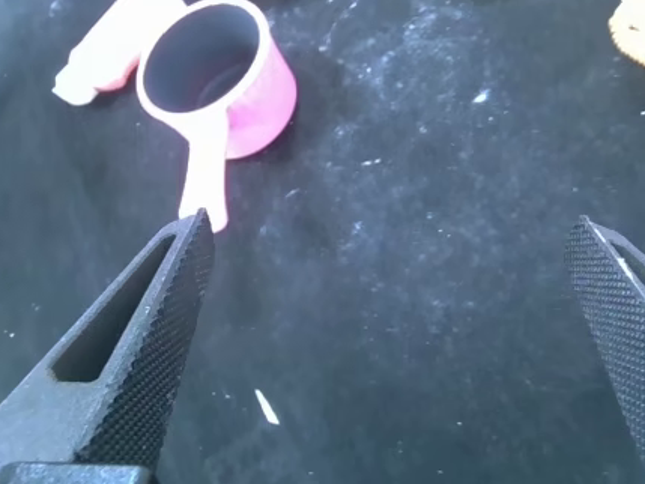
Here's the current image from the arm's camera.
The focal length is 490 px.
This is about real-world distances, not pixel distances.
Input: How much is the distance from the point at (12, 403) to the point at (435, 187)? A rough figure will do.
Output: 9 in
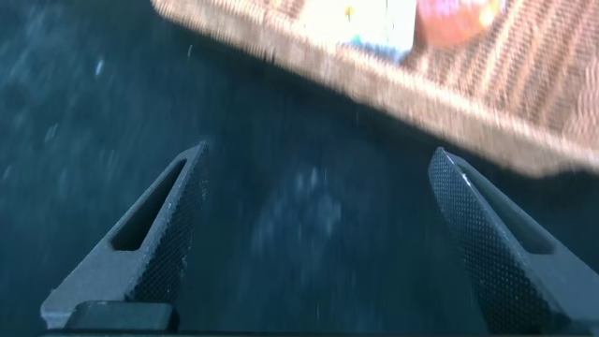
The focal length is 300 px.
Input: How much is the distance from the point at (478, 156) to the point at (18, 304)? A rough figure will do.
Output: 16 in
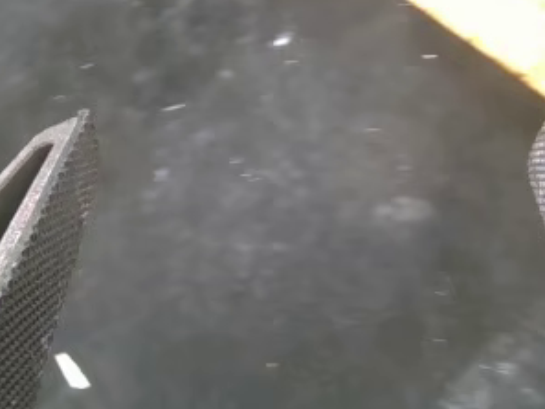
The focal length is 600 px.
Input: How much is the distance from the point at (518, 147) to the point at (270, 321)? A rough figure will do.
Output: 6 in
